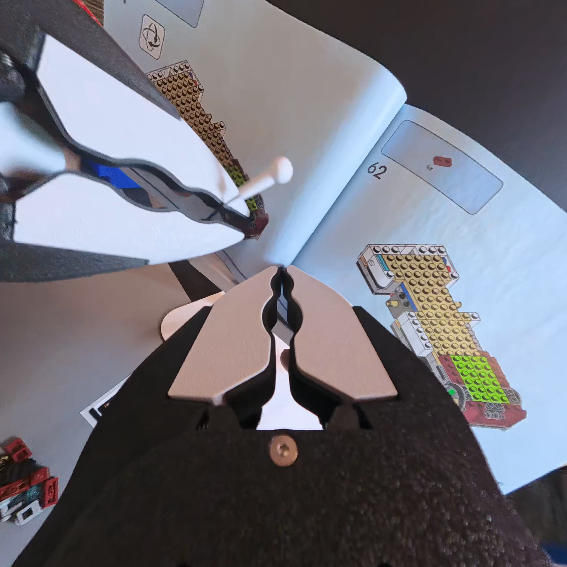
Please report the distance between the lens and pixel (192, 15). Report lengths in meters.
0.141 m

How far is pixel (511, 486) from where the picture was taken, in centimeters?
12.8 cm

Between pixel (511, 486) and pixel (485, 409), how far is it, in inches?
1.8 in

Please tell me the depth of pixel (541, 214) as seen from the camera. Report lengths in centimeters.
10.5 cm

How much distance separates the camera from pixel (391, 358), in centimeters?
7.4 cm

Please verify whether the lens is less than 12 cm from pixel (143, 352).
no

